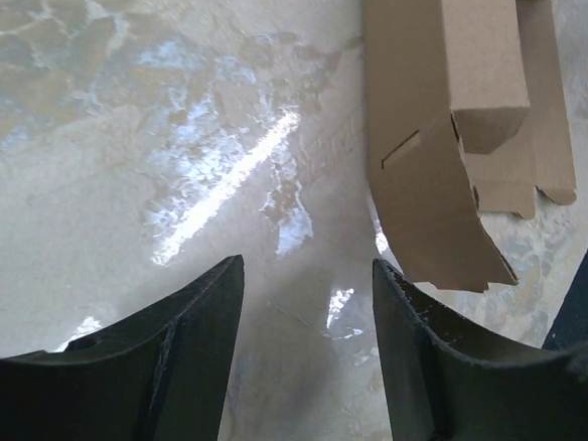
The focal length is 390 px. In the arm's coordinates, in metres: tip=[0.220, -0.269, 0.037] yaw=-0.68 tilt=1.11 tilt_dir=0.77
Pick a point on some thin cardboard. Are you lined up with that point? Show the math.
Thin cardboard: pixel (448, 88)
Spot straight below the gripper: (293, 273)
Error right in the picture ~ 0.031 m
Error up in the picture ~ 0.049 m
Picture right, in the arm's axes = (cos(yaw), sin(yaw)) = (cos(-0.68), sin(-0.68)) = (0.778, -0.629)
Picture up, in the arm's axes = (-sin(yaw), cos(yaw)) = (0.629, 0.778)
Move = error right * picture right + error up * picture up = 0.031 * (0.778, -0.629) + 0.049 * (0.629, 0.778) = (0.055, 0.019) m
New position = tip + move = (0.220, -0.269) + (0.055, 0.019) = (0.275, -0.250) m
Distance to move = sqrt(0.055**2 + 0.019**2) = 0.058 m
Lined up (within 0.02 m)? 0.058 >= 0.02, so no
